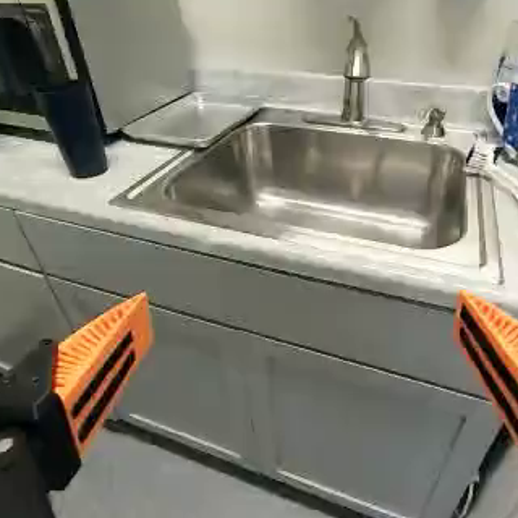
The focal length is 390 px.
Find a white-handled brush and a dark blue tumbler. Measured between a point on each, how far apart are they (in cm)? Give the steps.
White-handled brush: pixel (515, 190), depth ≈ 64.0 cm
Dark blue tumbler: pixel (72, 130), depth ≈ 67.2 cm
Difference in the image plane ≈ 76.5 cm
Depth difference = 67.2 - 64.0 = 3.2 cm
Distance = √(difference in the image plane² + depth difference²) = √(76.5² + 3.2²) = 76.6 cm
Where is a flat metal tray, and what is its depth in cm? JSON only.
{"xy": [190, 118], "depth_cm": 94.4}
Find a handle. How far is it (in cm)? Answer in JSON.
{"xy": [497, 109], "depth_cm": 81.4}
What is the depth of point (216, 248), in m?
0.579
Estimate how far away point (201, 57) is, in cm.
106.1
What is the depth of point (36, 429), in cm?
10.7
